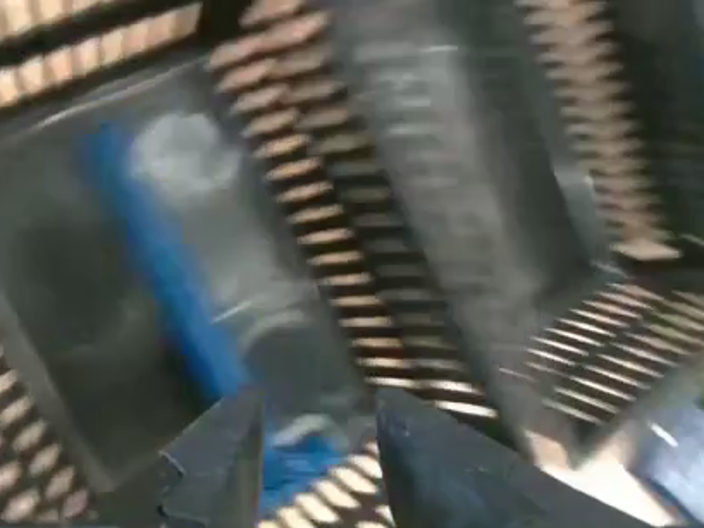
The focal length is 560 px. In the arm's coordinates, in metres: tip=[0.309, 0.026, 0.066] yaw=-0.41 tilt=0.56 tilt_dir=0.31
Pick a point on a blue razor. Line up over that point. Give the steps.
Blue razor: at (172, 291)
Spot straight below the gripper: (223, 381)
Error right in the image ≈ -0.013 m
Error up in the image ≈ 0.026 m
Image right, in the arm's axes = (cos(yaw), sin(yaw)) = (cos(-0.41), sin(-0.41)) = (0.917, -0.399)
Image up, in the arm's axes = (-sin(yaw), cos(yaw)) = (0.399, 0.917)
Move = error right × image right + error up × image up = -0.013 × (0.917, -0.399) + 0.026 × (0.399, 0.917) = (-0.002, 0.029) m
Goal = tip + move = (0.309, 0.026) + (-0.002, 0.029) = (0.307, 0.055) m
Length of the move = √((-0.002)² + 0.029²) = 0.029 m
Already lined up (within 0.02 m)? 0.029 ≥ 0.02, so no
